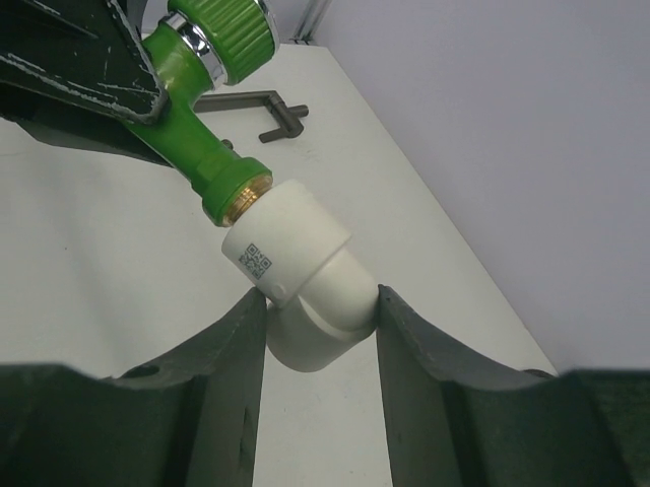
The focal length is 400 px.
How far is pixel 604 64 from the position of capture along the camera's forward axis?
20.36 inches

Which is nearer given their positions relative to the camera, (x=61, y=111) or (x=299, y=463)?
(x=61, y=111)

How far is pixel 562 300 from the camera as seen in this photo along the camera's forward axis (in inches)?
25.29

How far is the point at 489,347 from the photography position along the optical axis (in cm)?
62.5

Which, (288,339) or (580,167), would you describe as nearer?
(288,339)

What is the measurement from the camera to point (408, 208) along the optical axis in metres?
0.70

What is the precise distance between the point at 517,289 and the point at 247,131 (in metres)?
0.53

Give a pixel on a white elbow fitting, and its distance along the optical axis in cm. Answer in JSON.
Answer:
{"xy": [304, 273], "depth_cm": 12.6}

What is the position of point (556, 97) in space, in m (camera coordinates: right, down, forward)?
(0.333, -0.218, 0.568)

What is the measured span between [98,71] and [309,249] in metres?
0.09

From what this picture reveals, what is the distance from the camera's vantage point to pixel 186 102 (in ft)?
0.47

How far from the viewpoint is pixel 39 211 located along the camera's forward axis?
403 millimetres

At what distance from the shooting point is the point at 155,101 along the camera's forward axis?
0.424 feet

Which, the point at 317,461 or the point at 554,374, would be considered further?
the point at 554,374

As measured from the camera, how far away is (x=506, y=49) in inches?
23.53

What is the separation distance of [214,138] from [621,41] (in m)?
0.59

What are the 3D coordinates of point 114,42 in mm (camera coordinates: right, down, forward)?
(-71, -69, 131)

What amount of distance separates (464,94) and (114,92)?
65.1 centimetres
